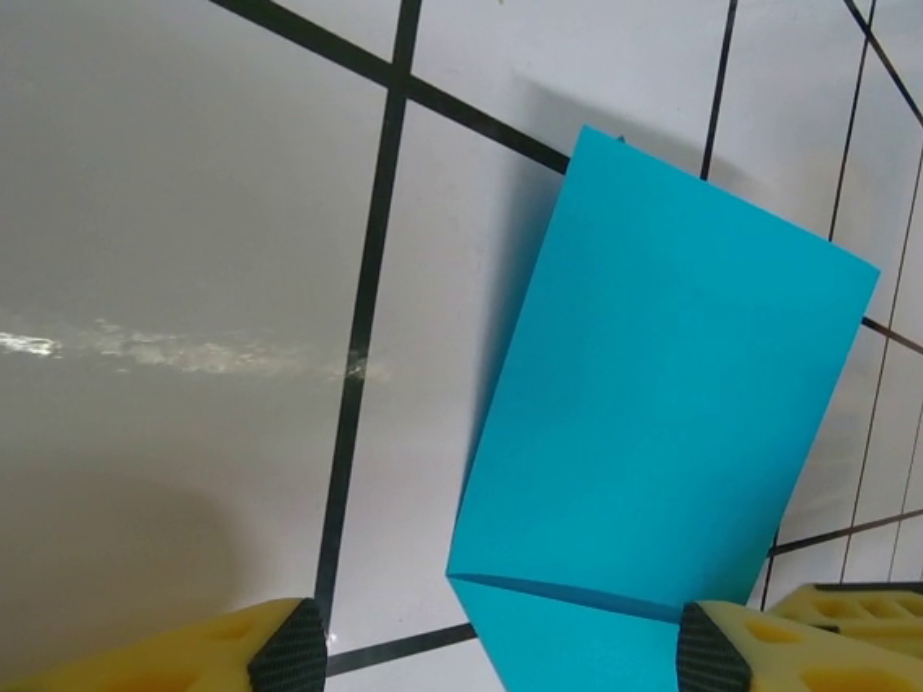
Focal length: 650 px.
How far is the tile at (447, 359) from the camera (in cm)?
12.3
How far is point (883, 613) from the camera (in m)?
0.169
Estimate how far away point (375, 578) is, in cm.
11.7
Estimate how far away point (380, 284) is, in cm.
10.8
